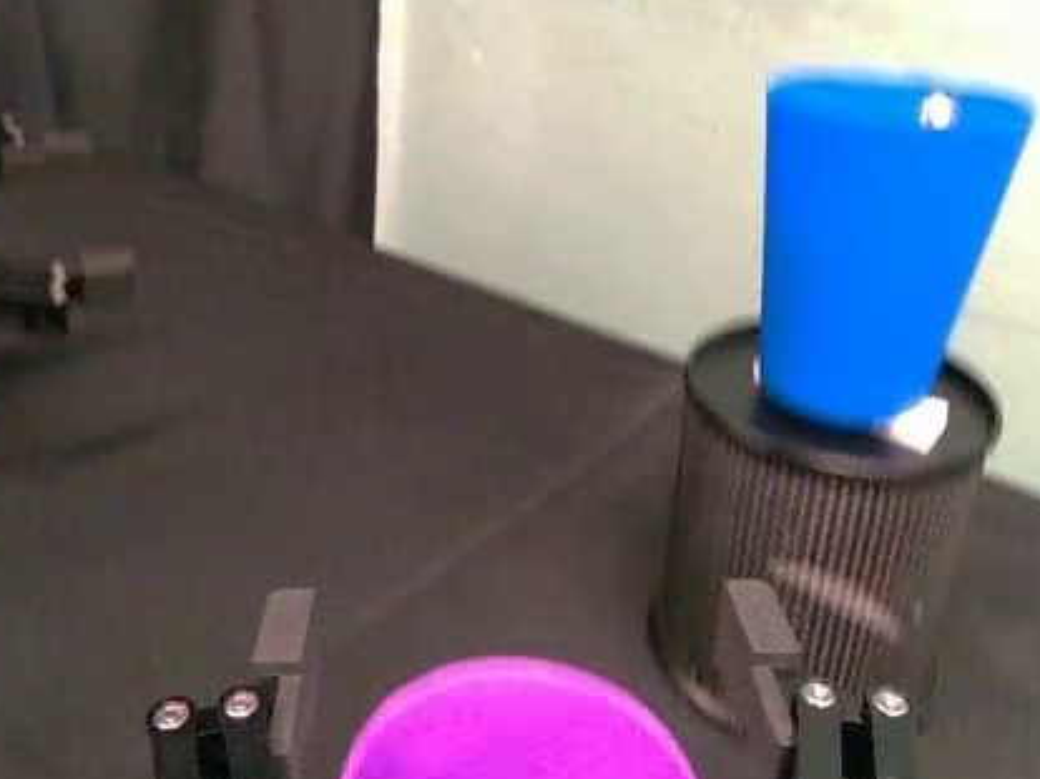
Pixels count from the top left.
how long is the thing, the blue cup
Answer in m.
Answer:
About 0.095 meters
